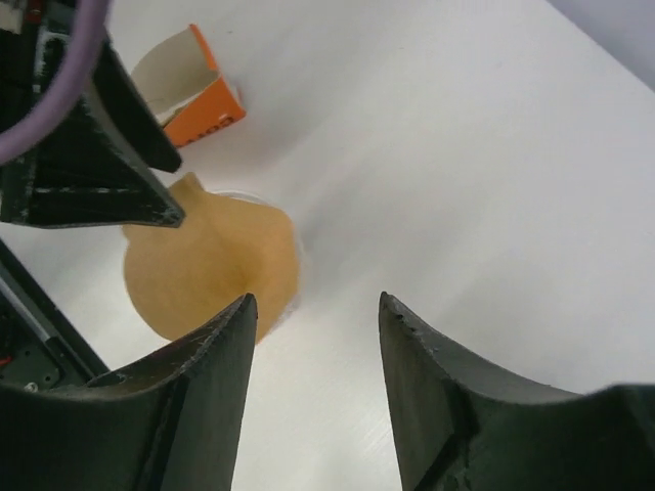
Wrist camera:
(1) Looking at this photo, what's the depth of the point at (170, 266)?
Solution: Approx. 25.1 cm
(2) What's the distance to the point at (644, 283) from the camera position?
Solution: Approx. 45.0 cm
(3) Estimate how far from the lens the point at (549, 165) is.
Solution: Approx. 47.1 cm
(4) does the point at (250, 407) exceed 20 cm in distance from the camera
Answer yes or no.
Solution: Yes
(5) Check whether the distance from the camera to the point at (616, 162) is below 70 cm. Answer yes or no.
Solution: Yes
